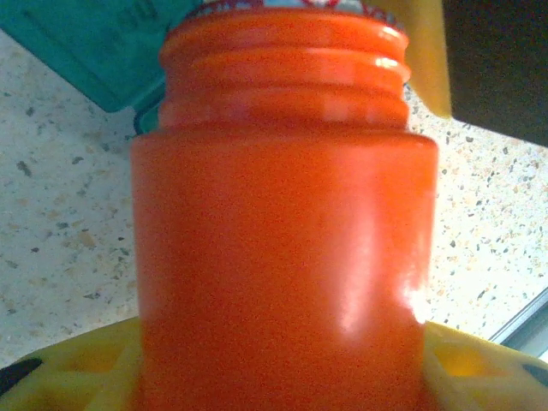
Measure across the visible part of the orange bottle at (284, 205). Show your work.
Real span ~ 5.0 cm
Opposite edges: (134, 205), (434, 205)
Span in pixels = 434 - 134 = 300 px
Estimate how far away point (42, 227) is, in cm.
9.3
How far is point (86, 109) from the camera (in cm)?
9.0
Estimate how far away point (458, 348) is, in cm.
6.6
